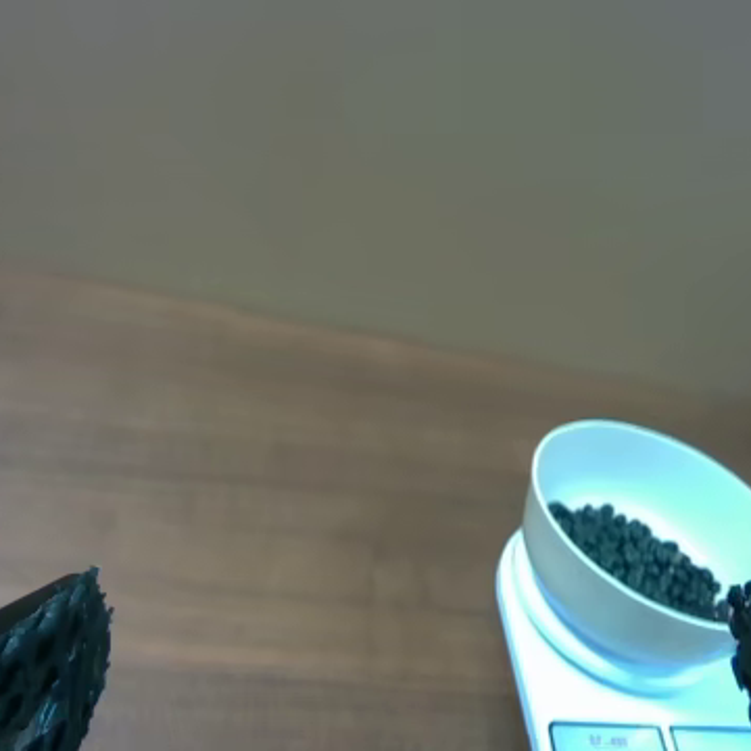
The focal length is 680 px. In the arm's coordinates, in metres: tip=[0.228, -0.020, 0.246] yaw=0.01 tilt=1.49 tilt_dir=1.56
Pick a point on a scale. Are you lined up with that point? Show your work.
Scale: at (599, 706)
Spot straight below the gripper: below the image
Offset right in the image ≈ 0.150 m
Offset up in the image ≈ 0.158 m
Image right, in the arm's axes = (cos(yaw), sin(yaw)) = (cos(0.01), sin(0.01)) = (1.000, 0.010)
Image up, in the arm's axes = (-sin(yaw), cos(yaw)) = (-0.010, 1.000)
Move = offset right × image right + offset up × image up = 0.150 × (1.000, 0.010) + 0.158 × (-0.010, 1.000) = (0.148, 0.160) m
Goal = tip + move = (0.228, -0.020) + (0.148, 0.160) = (0.376, 0.140) m
Distance to move = √(0.148² + 0.160²) = 0.218 m
Lined up (within 0.02 m)? 0.218 ≥ 0.02, so no
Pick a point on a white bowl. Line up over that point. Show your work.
White bowl: at (606, 462)
Spot straight below the gripper: below the image
Offset right in the image ≈ 0.163 m
Offset up in the image ≈ 0.306 m
Image right, in the arm's axes = (cos(yaw), sin(yaw)) = (cos(0.01), sin(0.01)) = (1.000, 0.010)
Image up, in the arm's axes = (-sin(yaw), cos(yaw)) = (-0.010, 1.000)
Move = offset right × image right + offset up × image up = 0.163 × (1.000, 0.010) + 0.306 × (-0.010, 1.000) = (0.160, 0.308) m
Goal = tip + move = (0.228, -0.020) + (0.160, 0.308) = (0.388, 0.288) m
Distance to move = √(0.160² + 0.308²) = 0.347 m
Lined up before the move (within 0.02 m)? 0.347 ≥ 0.02, so no
